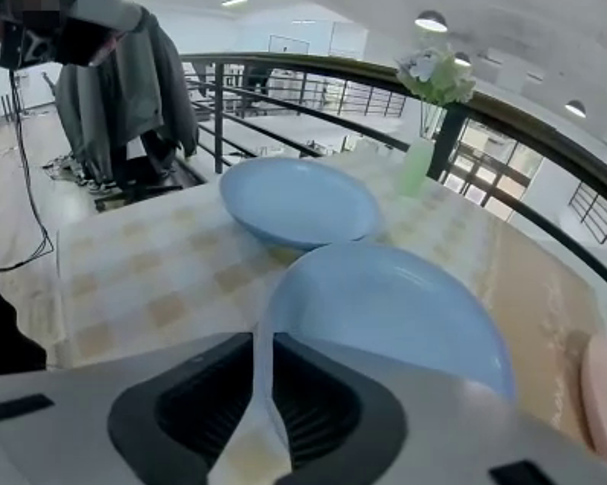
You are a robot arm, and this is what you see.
(1) In terms of distance to the camera, which is greater: the point at <101, 243> or the point at <314, 141>?
Solution: point at <314, 141>
(2) Order the point at <337, 179> and the point at <218, 83> by distance to the camera: which is closest?
Solution: point at <337, 179>
(3) Depth to the point at <293, 232>, please. Answer in centimetres. Digits only.
Solution: 30.8
(4) Give the depth of the point at <136, 392> relative to the camera. Answer in centimetres. Digits only.
Solution: 5.1
